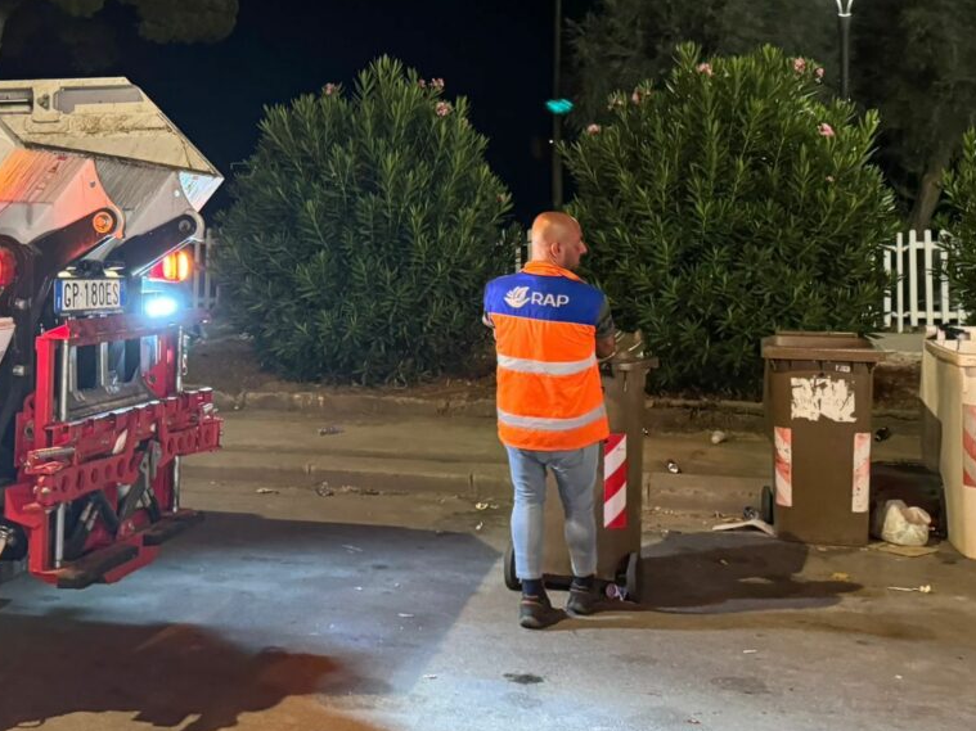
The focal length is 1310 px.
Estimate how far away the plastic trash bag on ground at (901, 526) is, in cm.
732.0
